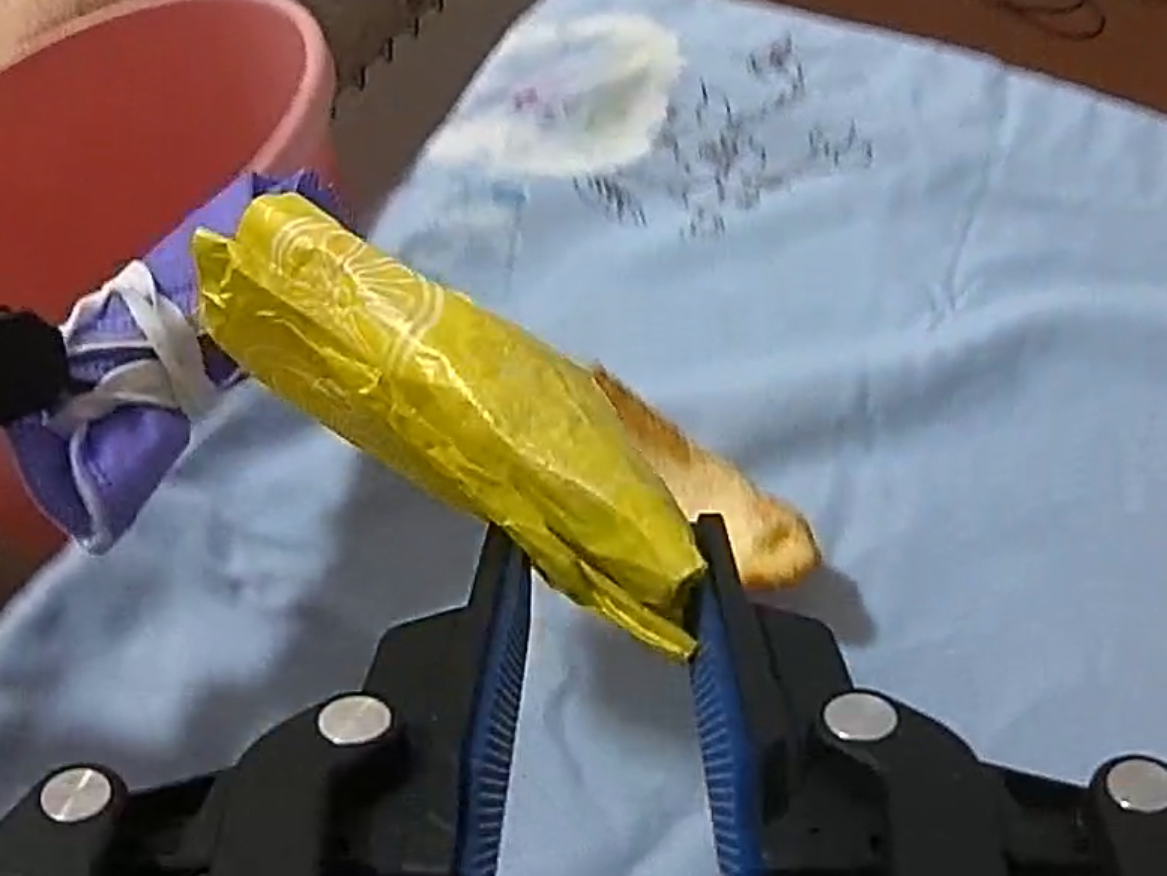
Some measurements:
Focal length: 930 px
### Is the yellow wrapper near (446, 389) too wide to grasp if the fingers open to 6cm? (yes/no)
No.

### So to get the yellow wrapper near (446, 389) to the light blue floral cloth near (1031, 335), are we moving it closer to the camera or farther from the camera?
Farther.

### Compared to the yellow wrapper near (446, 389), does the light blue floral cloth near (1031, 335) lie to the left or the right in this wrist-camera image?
Right.

